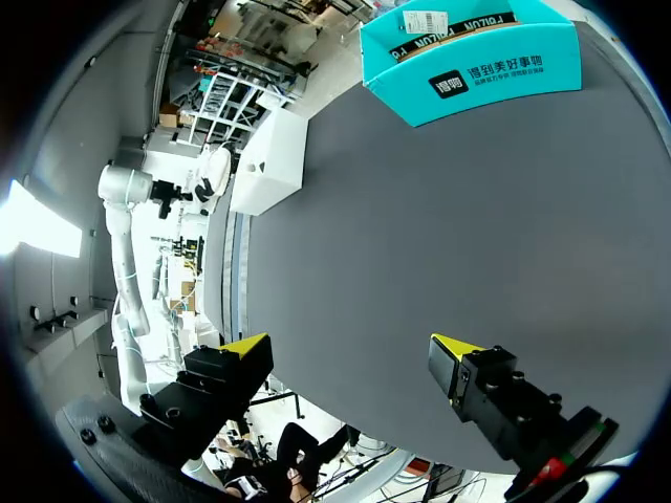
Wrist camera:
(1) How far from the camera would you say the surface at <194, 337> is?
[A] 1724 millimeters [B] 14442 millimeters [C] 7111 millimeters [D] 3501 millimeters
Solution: [D] 3501 millimeters
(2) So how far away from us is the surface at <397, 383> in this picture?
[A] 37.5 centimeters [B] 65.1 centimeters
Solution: [A] 37.5 centimeters
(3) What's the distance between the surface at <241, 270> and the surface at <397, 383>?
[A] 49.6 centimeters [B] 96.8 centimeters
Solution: [B] 96.8 centimeters
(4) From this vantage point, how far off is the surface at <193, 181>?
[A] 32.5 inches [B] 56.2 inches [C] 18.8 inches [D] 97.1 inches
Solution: [C] 18.8 inches
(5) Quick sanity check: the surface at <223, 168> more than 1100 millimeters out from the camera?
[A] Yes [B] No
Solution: [B] No
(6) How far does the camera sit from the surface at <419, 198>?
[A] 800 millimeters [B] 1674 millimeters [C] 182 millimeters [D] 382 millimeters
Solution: [D] 382 millimeters
